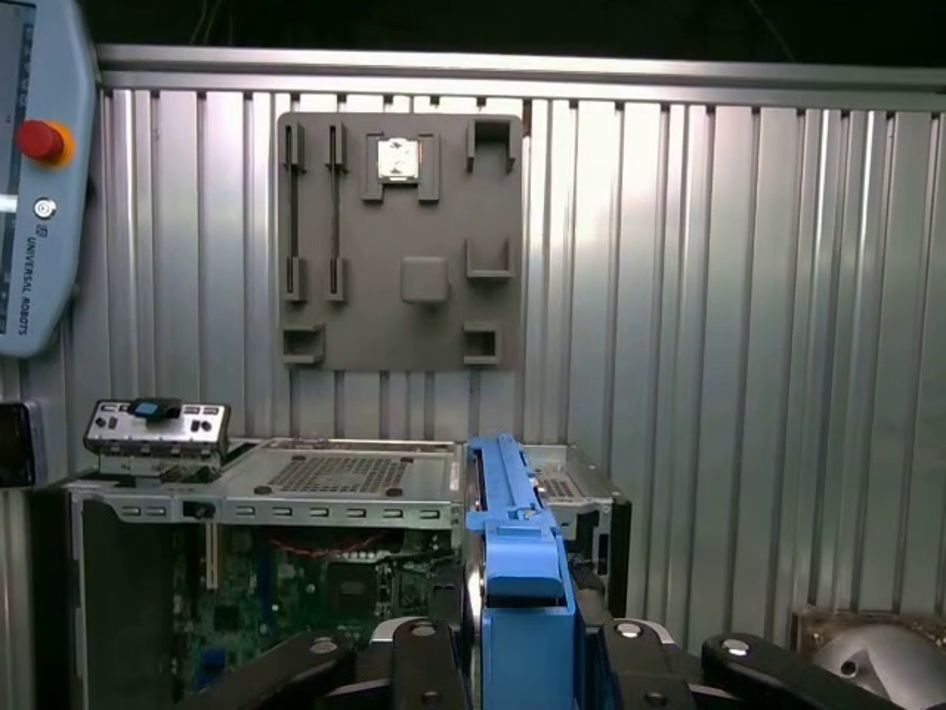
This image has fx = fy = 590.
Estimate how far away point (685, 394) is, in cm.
52.1
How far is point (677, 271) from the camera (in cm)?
51.5
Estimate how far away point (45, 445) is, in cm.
51.4
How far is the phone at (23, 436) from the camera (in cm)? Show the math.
Real span ≈ 7.6 cm
Endpoints: (23, 401), (23, 487)
Span in pixels = 487 - 401 = 86 px
Distance from the camera = focal length * real span / span in pixels = 590 * 7.6 / 86 = 52.1 cm
